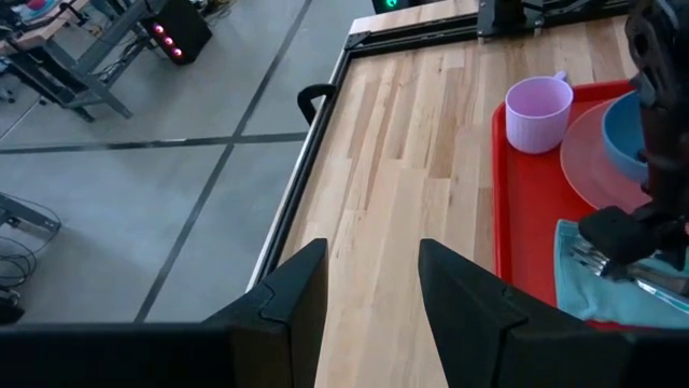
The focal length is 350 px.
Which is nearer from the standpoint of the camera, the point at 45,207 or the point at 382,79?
the point at 382,79

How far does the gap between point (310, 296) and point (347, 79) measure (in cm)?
83.6

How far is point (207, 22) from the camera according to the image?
12.421 feet

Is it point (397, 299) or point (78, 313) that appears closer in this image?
point (397, 299)

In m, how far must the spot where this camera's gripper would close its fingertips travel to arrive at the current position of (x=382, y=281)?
0.434

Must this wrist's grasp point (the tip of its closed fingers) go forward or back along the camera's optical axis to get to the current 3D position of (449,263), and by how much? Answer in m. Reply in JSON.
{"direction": "back", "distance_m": 0.024}

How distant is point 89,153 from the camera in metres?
3.002

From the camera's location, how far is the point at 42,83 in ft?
9.580

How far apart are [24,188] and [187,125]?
5.654 ft

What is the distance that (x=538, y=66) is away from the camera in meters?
0.662

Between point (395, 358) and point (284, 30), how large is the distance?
10.418ft

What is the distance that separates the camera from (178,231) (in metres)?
2.062

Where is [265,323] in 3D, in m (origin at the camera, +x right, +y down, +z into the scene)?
(-0.014, 0.022, 0.059)

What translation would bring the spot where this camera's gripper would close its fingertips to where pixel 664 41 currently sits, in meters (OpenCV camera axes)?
(0.226, -0.135, 0.147)

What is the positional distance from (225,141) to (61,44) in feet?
5.937

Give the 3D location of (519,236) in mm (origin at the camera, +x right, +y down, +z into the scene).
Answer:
(243, 56, 489)

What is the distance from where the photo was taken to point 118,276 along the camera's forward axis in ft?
6.632

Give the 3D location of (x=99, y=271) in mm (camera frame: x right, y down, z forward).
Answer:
(-1516, 453, 2112)

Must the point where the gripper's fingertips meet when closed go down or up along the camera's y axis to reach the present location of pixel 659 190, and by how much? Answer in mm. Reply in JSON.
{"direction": "up", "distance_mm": 25}

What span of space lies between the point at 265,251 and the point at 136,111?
3.205 meters

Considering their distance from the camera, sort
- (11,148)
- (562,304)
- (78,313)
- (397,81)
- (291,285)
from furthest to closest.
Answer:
(11,148), (78,313), (397,81), (562,304), (291,285)

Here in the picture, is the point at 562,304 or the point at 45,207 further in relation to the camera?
the point at 45,207

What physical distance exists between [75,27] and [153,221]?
206.5 centimetres

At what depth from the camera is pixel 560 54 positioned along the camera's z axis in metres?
0.660

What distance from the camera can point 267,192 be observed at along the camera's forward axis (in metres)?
1.982

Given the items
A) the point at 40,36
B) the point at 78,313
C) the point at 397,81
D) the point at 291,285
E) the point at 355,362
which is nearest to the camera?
the point at 291,285

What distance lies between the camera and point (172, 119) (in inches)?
111.97
